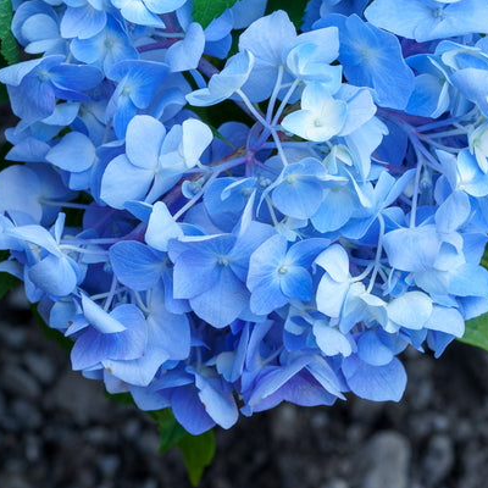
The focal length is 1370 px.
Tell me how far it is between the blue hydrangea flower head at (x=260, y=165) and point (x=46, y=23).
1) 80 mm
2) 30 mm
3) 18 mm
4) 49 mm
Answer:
1)
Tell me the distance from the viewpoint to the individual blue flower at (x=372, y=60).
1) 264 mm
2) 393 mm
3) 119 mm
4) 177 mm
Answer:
2)
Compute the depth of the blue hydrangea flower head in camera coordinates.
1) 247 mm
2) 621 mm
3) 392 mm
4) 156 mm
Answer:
3)
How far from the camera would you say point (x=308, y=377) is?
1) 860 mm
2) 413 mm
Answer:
2)
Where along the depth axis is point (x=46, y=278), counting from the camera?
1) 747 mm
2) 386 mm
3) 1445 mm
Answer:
2)
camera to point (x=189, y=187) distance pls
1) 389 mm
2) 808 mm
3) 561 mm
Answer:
1)
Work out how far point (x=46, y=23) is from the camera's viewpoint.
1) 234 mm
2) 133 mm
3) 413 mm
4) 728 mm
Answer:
3)
